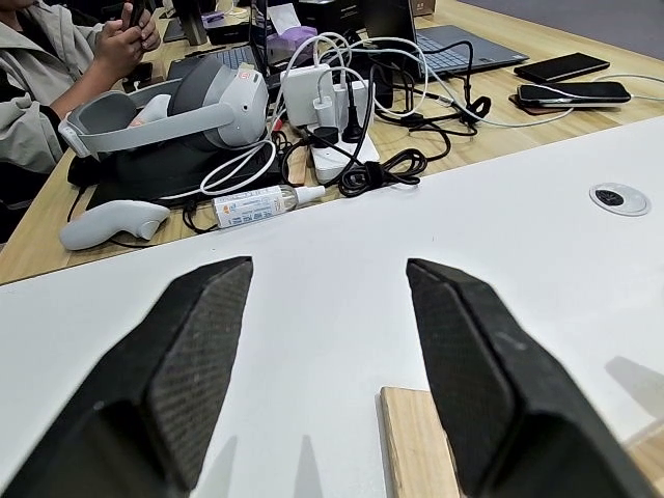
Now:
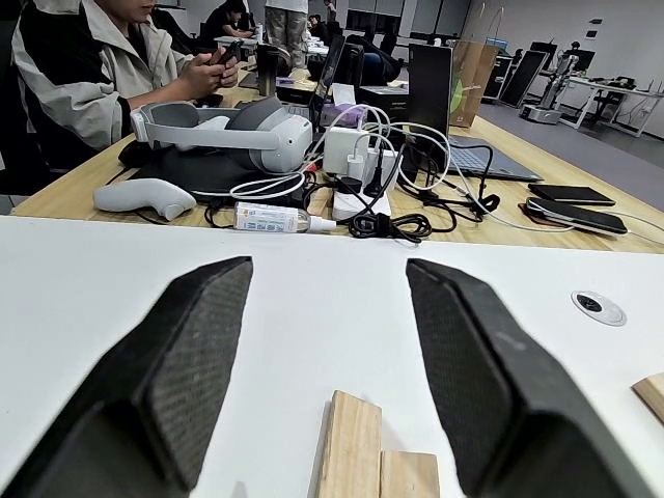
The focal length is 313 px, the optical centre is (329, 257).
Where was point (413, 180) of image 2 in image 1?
[391, 103]
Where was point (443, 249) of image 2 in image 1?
[444, 182]
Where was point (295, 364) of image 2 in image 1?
[332, 364]
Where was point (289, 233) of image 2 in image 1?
[279, 215]
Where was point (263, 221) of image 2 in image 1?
[247, 212]
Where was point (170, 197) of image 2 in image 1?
[140, 215]
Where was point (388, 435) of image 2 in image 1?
hidden
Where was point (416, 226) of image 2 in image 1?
[409, 162]
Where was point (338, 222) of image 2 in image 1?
[326, 185]
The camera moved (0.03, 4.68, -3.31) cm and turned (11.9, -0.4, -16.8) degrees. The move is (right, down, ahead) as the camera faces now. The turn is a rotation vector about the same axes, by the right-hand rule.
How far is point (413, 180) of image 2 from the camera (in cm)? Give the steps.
Match in image 1: (391, 103)
Lens distortion: small
Corrected for the turn = (391, 103) rotated by (-11.9, 0.4, 16.8) degrees = (419, 199)
Shift in y = 199 - 180 = 19 px
Pixels from centre = 199 - 257 = -58 px
Depth = (focal length * move down - pixels from centre * move ahead) / shift = (313 * 4.68 - (-58) * (-3.31)) / 19 = (1464.84 - 191.98) / 19 = 1272.86 / 19 = 67.0 cm
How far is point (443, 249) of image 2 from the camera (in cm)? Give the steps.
Match in image 1: (444, 182)
Lens distortion: small
Corrected for the turn = (444, 182) rotated by (-11.9, 0.4, 16.8) degrees = (452, 283)
Shift in y = 283 - 249 = 34 px
Pixels from centre = 283 - 257 = 26 px
Depth = (focal length * move down - pixels from centre * move ahead) / shift = (313 * 4.68 - 26 * (-3.31)) / 34 = (1464.84 - (-86.06)) / 34 = 1550.9 / 34 = 45.6 cm
